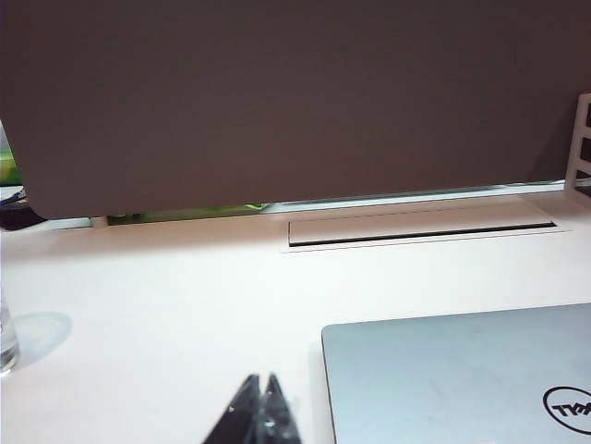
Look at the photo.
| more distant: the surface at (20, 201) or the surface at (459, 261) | the surface at (20, 201) |
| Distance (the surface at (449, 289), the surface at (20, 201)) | 758 millimeters |
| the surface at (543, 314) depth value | 371 millimeters |
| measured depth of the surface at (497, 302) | 428 millimeters |
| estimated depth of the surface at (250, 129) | 641 millimeters |
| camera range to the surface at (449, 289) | 459 millimeters |
